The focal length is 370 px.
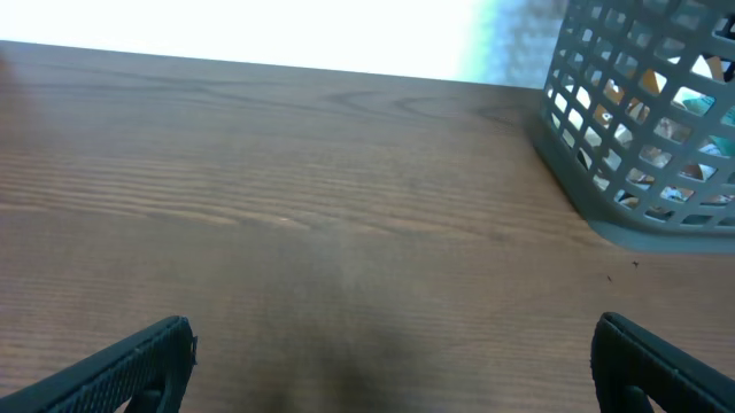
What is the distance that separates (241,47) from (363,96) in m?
0.214

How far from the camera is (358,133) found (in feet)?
1.463

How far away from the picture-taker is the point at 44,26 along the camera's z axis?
552mm

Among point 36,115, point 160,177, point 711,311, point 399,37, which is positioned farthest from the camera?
point 399,37

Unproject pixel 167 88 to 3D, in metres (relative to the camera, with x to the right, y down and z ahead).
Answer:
(-0.269, -0.156, 0.490)

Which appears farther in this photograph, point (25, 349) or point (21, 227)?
point (21, 227)

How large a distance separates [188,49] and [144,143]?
255 mm

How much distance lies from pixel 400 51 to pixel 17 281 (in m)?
0.519

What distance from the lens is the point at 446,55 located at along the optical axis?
577 millimetres

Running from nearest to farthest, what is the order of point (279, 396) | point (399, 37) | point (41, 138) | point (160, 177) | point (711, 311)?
point (279, 396) < point (711, 311) < point (160, 177) < point (41, 138) < point (399, 37)

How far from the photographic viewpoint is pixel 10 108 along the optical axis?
0.421 metres

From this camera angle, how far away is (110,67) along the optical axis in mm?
524

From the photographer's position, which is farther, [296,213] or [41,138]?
[41,138]

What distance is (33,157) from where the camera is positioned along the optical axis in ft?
1.182

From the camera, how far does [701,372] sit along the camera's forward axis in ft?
0.207

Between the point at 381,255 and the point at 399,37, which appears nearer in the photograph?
the point at 381,255

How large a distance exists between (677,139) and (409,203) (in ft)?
0.688

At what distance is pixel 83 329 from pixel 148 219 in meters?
0.103

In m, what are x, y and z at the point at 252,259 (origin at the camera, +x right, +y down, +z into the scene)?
(-0.093, 0.042, 0.292)

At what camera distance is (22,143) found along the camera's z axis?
374mm

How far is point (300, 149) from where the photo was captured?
0.410 meters

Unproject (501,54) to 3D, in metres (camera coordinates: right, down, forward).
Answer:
(0.202, -0.235, 0.573)

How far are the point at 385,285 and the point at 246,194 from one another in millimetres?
159
